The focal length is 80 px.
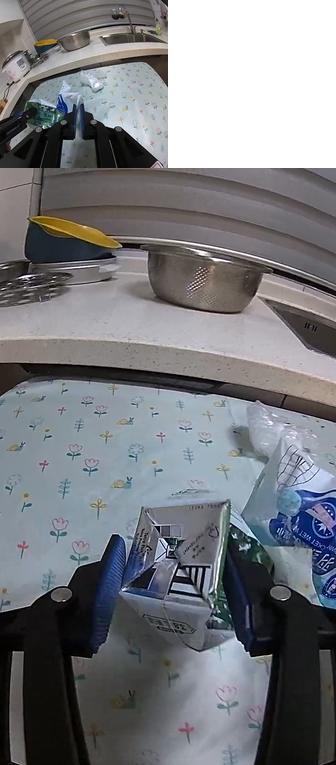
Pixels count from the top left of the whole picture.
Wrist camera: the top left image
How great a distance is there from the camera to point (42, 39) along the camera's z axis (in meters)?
0.817

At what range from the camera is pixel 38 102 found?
0.167 meters

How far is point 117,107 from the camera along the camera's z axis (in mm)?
205

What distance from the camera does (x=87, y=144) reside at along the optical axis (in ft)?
0.495

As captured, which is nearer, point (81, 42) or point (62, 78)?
point (62, 78)

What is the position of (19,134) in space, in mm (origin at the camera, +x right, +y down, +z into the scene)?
(-280, 223, 209)

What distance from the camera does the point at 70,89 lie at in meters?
0.145

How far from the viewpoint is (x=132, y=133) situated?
136 millimetres

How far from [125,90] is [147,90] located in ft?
0.260

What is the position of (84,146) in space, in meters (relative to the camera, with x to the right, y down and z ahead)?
(0.003, 0.149, 0.150)

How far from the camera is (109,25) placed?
69.4cm

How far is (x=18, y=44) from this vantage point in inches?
29.36

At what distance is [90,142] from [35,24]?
3.971ft

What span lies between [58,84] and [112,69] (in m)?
0.272

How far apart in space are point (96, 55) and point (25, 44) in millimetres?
1075

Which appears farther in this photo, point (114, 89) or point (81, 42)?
point (81, 42)

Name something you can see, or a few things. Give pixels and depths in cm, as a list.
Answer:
- blue-and-white wet-wipe pack [65, 100]: 13.6 cm
- flowered cloth [136, 103]: 18.9 cm

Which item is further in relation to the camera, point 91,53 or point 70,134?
point 91,53
